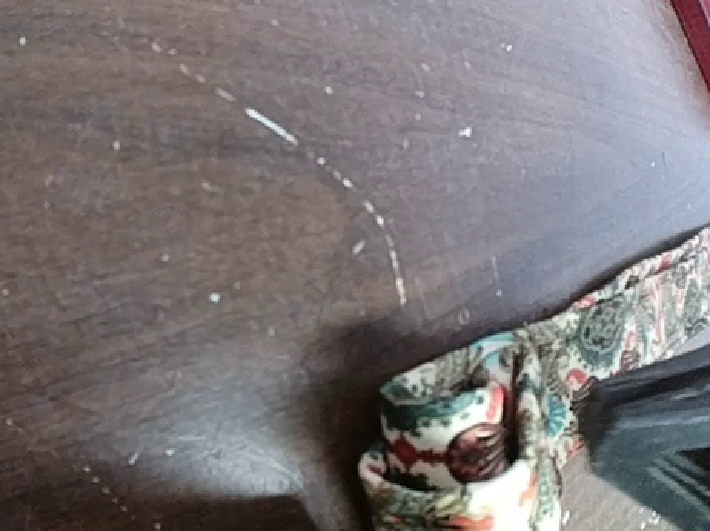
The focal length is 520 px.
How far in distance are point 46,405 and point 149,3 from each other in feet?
0.248

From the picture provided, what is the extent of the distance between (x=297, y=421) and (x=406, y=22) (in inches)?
4.12

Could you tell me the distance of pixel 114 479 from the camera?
0.242ft

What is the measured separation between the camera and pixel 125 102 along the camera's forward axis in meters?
0.082

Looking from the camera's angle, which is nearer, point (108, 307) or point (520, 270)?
point (108, 307)

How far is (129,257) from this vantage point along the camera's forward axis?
8.1 centimetres

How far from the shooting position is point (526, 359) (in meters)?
0.107

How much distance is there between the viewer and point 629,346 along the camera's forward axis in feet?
0.554

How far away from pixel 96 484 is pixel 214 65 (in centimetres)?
8.0

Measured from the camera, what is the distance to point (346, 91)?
0.113 metres

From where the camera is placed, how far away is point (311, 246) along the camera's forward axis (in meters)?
0.103

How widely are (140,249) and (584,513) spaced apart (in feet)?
0.573

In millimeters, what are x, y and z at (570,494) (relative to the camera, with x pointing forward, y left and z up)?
(157, -76, -79)

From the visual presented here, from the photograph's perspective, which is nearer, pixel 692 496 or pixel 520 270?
pixel 692 496

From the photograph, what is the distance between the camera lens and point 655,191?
0.767 feet

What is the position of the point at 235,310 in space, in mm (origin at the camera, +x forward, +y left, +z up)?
(91, 21, -8)

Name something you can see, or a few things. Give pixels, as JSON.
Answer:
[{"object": "floral tie", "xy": [467, 508]}]
